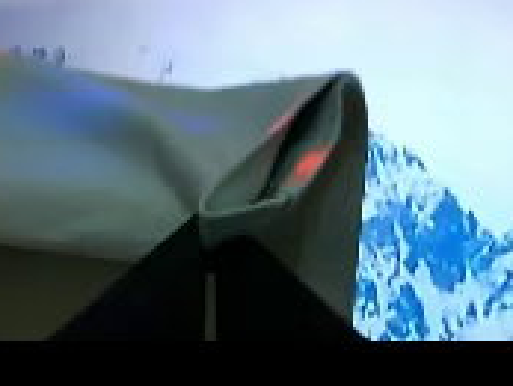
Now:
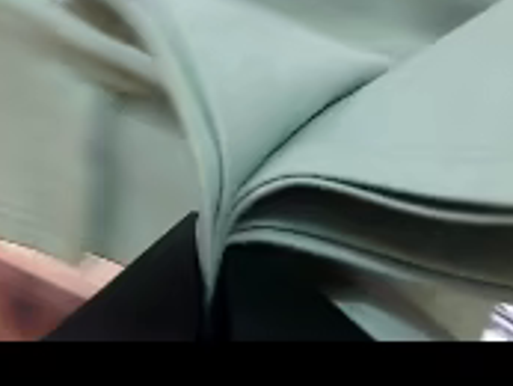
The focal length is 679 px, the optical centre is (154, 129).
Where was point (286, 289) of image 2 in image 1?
on the gripper
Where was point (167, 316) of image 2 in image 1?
on the gripper
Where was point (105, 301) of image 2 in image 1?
on the gripper
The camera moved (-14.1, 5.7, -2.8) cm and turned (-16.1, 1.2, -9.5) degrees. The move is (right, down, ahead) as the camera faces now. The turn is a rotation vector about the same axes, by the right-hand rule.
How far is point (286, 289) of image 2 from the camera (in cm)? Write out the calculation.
Same point in image 1: it moves with the camera, so can't triangulate
Depth by eye: about 12.0 cm
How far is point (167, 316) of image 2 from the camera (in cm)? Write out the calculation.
Same point in image 1: it moves with the camera, so can't triangulate
Depth by eye: about 11.1 cm
